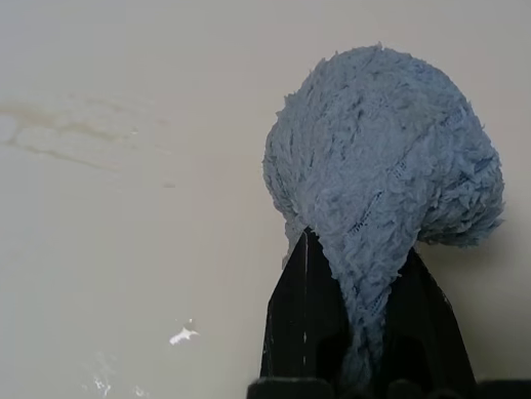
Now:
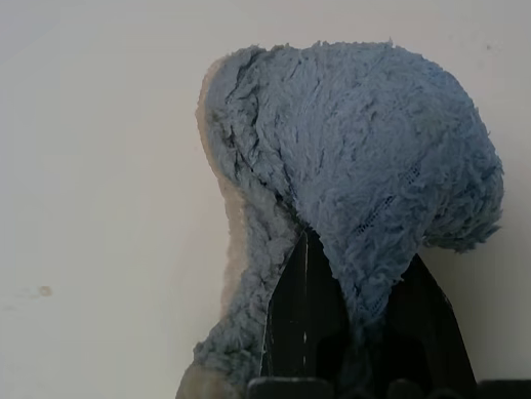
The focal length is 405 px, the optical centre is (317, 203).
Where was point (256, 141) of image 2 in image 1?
moved
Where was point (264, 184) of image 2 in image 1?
moved
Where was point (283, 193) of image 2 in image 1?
moved
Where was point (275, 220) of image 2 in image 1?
moved
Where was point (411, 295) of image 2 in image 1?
on the gripper
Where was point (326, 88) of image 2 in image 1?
moved
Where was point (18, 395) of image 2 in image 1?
out of view
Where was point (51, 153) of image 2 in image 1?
out of view
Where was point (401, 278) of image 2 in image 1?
on the gripper
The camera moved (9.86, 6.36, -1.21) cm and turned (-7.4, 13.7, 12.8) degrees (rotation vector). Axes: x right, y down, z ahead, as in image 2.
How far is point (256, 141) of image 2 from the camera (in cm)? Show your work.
Same point in image 1: it moved, so can't triangulate
Depth ~ 11.0 cm
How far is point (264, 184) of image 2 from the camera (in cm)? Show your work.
Same point in image 1: it moved, so can't triangulate
Depth ~ 11.3 cm
